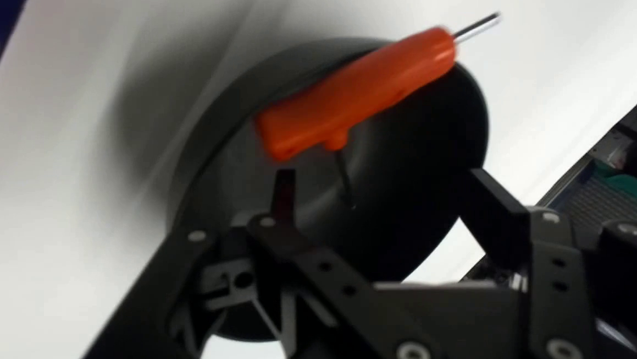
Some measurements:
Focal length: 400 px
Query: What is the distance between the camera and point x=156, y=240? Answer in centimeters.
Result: 20.6 centimeters, roughly.
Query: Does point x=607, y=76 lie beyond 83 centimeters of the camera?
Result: No
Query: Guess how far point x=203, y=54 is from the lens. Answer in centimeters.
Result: That's 16.2 centimeters.
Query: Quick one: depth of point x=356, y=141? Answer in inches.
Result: Looks like 8.8 inches.
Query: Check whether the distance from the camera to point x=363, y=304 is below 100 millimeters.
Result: Yes
